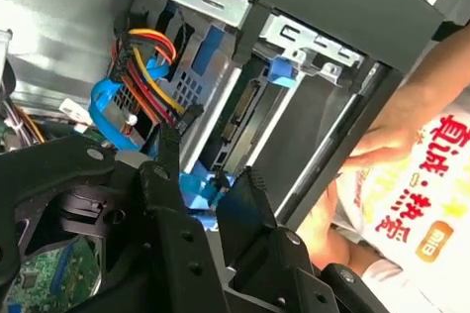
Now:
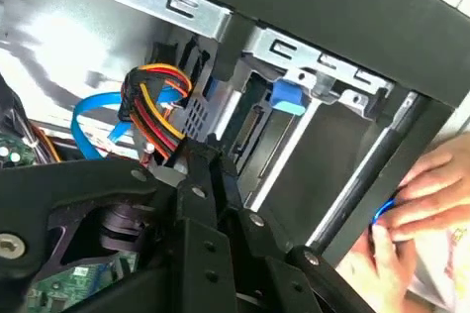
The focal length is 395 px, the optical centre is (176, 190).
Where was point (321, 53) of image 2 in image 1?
[317, 35]
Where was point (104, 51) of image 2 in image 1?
[65, 18]
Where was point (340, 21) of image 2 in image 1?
[336, 7]
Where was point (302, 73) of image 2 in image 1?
[295, 51]
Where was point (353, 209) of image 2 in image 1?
[326, 164]
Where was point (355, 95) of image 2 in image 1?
[332, 67]
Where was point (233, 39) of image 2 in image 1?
[252, 26]
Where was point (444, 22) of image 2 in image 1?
[407, 5]
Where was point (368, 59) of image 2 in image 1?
[352, 39]
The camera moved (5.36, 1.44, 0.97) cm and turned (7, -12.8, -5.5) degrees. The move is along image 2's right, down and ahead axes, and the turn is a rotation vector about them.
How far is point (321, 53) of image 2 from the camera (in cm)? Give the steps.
Same point in image 1: (317, 35)
Lens distortion: small
With the camera's turn undone = (317, 35) rotated by (-7, 12.8, 5.5) degrees = (432, 93)
Parallax in x = 432 - 321 = 111 px
Pixels from centre = 432 - 176 = 256 px
Depth = (focal length · move right - pixels from centre · move ahead) / parallax = (395 · 5.36 - 256 · 0.97) / 111 = (2117.2 - 248.32) / 111 = 1868.88 / 111 = 16.8 cm
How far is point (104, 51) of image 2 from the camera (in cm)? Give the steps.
Same point in image 1: (65, 18)
Lens distortion: small
With the camera's turn undone = (65, 18) rotated by (-7, 12.8, 5.5) degrees = (172, 72)
Parallax in x = 172 - 104 = 68 px
Pixels from centre = 172 - 176 = -4 px
Depth = (focal length · move right - pixels from centre · move ahead) / parallax = (395 · 5.36 - (-4) · 0.97) / 68 = (2117.2 - (-3.88)) / 68 = 2121.08 / 68 = 31.2 cm
